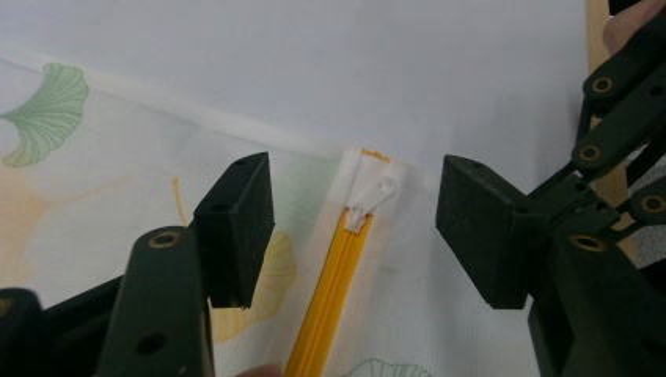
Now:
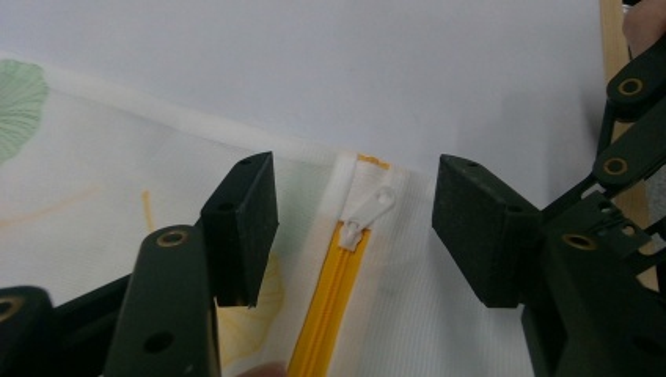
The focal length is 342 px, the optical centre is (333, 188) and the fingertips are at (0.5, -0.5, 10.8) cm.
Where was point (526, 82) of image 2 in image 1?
[518, 87]
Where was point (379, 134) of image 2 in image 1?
[382, 132]
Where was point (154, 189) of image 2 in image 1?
[183, 175]
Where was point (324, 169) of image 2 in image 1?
[332, 162]
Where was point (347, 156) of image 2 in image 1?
[353, 151]
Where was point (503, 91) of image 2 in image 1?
[496, 95]
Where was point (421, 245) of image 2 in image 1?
[418, 229]
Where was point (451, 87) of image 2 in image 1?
[449, 91]
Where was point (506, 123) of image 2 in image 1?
[499, 124]
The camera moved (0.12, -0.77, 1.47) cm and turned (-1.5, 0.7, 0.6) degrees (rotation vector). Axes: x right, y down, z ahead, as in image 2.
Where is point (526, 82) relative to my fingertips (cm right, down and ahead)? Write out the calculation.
Same point in image 1: (518, 87)
Lens distortion: small
Without the rotation = (518, 87) rotated by (1.5, -0.7, -0.6) degrees = (513, 76)
Shift in x = 513 - 526 = -13 px
Pixels from centre = 513 - 333 = 180 px
Depth = (focal length × move right - pixels from centre × move ahead) / shift = (342 × 0.12 - 180 × 1.47) / (-13) = (41.04 - 264.6) / (-13) = -223.56 / (-13) = 17.2 cm
Right of the camera = (x - centre x) × depth / focal length = (526 - 333) × 17.2 / 342 = 9.7 cm
Down from the camera = (y - centre y) × depth / focal length = (82 - 188) × 17.2 / 342 = -5.3 cm
Offset = (right, down, depth) - fingertips = (9.7, -5.3, 17.2) - (0.5, -0.5, 10.8) = (9.2, -4.8, 6.4) cm
Between the fingers? no
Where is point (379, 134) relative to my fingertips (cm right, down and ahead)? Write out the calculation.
Same point in image 1: (382, 132)
Lens distortion: small
Without the rotation = (382, 132) rotated by (1.5, -0.7, -0.6) degrees = (377, 122)
Shift in y = 122 - 134 = -12 px
Pixels from centre = 122 - 188 = -66 px
Depth = (focal length × move down - pixels from centre × move ahead) / shift = (342 × (-0.77) - (-66) × 1.47) / (-12) = (-263.34 - (-97.02)) / (-12) = -166.32 / (-12) = 13.9 cm
Right of the camera = (x - centre x) × depth / focal length = (379 - 333) × 13.9 / 342 = 1.9 cm
Down from the camera = (y - centre y) × depth / focal length = (134 - 188) × 13.9 / 342 = -2.2 cm
Offset = (right, down, depth) - fingertips = (1.9, -2.2, 13.9) - (0.5, -0.5, 10.8) = (1.4, -1.7, 3.1) cm
Between the fingers? no
